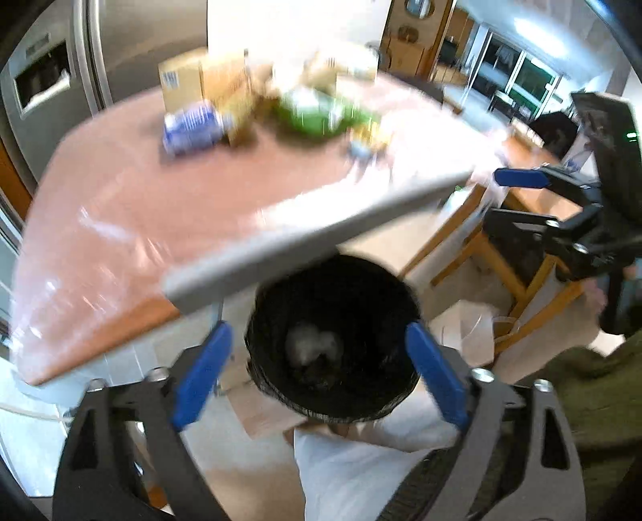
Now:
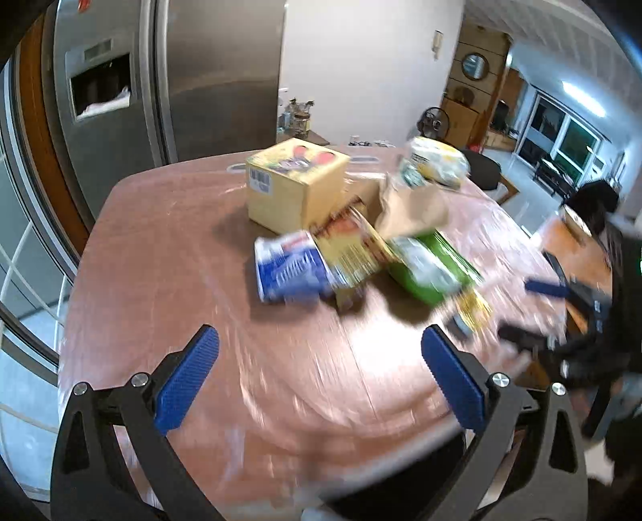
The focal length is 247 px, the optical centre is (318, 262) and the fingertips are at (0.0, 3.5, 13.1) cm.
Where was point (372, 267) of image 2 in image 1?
[254, 106]
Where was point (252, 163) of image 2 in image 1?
[164, 70]
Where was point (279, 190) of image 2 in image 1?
[183, 81]
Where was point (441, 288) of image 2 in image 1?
[323, 115]
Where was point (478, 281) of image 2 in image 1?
[372, 119]
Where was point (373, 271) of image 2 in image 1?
[252, 108]
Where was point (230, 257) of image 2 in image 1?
[149, 140]
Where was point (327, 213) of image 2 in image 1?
[225, 89]
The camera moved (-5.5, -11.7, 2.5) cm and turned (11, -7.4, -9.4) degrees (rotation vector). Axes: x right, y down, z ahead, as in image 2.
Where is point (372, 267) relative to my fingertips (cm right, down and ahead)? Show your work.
Same point in image 1: (254, 106)
Lens distortion: too large to triangulate
Depth ≈ 19.9 cm
Right of the camera = (x − centre x) × depth ÷ focal length = (372 − 318) × 19.9 ÷ 247 = 4.4 cm
Down from the camera = (y − centre y) × depth ÷ focal length = (267 − 262) × 19.9 ÷ 247 = 0.4 cm
From the fingertips = (right, down, depth) − fingertips = (4.4, 0.4, 19.9) − (0.0, 3.5, 13.1) = (4.4, -3.1, 6.8) cm
Between the fingers? no
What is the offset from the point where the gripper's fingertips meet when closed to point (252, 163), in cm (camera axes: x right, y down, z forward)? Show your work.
Same point in image 1: (164, 70)
Lens distortion: too large to triangulate
Depth ≈ 21.7 cm
Right of the camera ≈ -6.3 cm
Down from the camera ≈ -9.4 cm
From the fingertips = (right, down, depth) − fingertips = (-6.3, -9.4, 21.7) − (0.0, 3.5, 13.1) = (-6.3, -12.9, 8.6) cm
Between the fingers? no
